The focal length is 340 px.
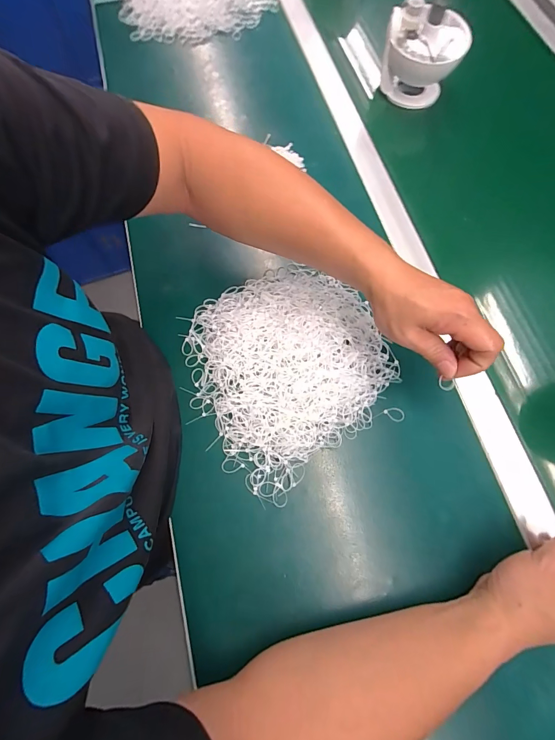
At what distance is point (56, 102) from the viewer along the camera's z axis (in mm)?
217

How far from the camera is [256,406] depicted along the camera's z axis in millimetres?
368

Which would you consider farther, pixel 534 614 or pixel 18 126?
pixel 534 614

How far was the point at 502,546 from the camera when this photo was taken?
0.334m

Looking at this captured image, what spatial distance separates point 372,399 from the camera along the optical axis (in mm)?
376

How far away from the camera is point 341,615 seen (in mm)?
309

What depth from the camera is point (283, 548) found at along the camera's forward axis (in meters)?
0.337

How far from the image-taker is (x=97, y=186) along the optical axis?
0.244 metres

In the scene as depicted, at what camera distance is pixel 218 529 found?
34.4 centimetres

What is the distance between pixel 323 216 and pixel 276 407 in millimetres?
193

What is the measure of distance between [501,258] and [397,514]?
25.94 inches

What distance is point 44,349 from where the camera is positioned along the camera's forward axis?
8.85 inches

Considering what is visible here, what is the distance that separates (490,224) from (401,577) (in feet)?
2.322

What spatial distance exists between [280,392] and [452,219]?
0.643 meters

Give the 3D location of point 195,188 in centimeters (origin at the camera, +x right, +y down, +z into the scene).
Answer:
(-7.5, -16.8, 31.6)

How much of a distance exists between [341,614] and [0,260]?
0.380 m

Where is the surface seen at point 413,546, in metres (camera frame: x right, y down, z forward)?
(0.138, 0.179, 0.338)

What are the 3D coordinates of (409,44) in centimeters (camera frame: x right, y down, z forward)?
(19.9, -48.7, 50.5)

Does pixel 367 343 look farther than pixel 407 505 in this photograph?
Yes

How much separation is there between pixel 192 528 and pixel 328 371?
0.216 meters

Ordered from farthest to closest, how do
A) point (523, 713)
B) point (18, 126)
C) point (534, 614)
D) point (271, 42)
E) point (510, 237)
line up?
point (510, 237), point (271, 42), point (523, 713), point (534, 614), point (18, 126)

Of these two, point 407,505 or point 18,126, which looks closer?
point 18,126

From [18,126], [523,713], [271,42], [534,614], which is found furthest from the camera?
[271,42]
